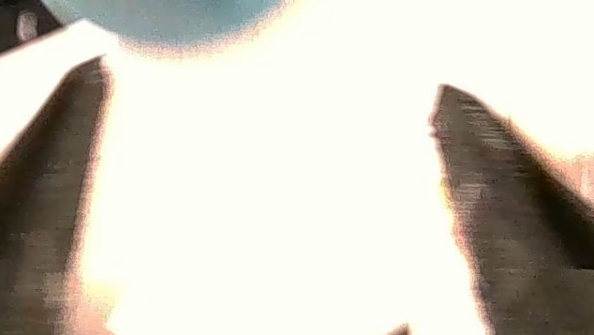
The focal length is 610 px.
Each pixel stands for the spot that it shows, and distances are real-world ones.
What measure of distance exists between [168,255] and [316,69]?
4.94 inches

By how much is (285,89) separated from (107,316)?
14.9cm

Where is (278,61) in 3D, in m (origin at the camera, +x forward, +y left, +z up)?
(0.311, 0.010, 0.054)

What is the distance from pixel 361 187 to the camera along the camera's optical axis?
0.38m

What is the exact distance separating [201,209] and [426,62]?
15.7 centimetres

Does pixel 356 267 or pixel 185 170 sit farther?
pixel 356 267

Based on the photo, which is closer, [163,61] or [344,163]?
[163,61]

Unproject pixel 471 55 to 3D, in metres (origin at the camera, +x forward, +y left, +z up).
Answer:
(0.383, -0.105, 0.068)

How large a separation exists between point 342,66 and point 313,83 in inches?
0.78

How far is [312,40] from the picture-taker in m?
0.32

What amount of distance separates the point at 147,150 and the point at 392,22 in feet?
0.50

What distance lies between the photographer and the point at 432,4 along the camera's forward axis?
351mm

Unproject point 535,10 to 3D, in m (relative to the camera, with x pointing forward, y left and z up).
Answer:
(0.398, -0.148, 0.099)

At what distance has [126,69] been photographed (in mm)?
268

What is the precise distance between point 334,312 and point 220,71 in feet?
0.64

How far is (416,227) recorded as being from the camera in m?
0.42

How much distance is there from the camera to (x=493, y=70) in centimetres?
39.8

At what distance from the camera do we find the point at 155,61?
0.27 meters

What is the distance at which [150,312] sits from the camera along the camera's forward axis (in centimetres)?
32.8

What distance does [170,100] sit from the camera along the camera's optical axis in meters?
0.29
